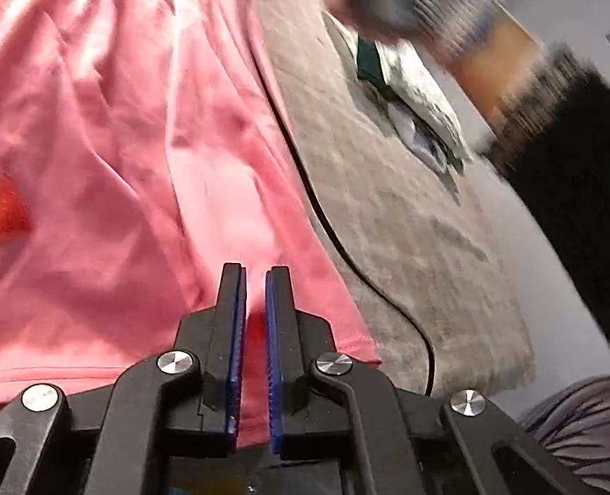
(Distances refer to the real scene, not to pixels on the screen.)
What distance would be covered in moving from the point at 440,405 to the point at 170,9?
10.69 inches

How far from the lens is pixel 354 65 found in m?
0.498

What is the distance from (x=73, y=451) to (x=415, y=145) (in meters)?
0.512

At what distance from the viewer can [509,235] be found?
1.195 m

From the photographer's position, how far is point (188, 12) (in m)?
0.244

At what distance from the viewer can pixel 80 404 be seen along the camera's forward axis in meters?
0.069

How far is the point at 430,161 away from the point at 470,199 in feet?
0.619

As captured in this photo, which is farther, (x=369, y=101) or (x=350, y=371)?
(x=369, y=101)

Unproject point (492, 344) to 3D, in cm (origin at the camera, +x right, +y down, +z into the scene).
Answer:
(20.5, 11.1, 44.1)

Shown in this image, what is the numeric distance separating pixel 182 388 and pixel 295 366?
0.022m

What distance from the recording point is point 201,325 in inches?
3.79

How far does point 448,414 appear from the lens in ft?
0.233

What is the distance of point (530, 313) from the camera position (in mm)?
1103

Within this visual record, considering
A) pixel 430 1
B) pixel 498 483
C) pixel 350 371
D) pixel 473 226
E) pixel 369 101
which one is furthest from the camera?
pixel 473 226

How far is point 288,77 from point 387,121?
18.8cm

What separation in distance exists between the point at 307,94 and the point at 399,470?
0.332 metres

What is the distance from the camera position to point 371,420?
0.230ft

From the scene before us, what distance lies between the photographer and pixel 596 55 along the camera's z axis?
1024 mm

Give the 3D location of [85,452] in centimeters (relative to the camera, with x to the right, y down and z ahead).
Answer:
(-3.7, 3.9, 6.5)

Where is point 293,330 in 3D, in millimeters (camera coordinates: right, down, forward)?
(-2, 19, 97)

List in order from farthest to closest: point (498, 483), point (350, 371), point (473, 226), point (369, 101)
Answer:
point (473, 226), point (369, 101), point (350, 371), point (498, 483)

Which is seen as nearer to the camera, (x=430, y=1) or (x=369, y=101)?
(x=430, y=1)
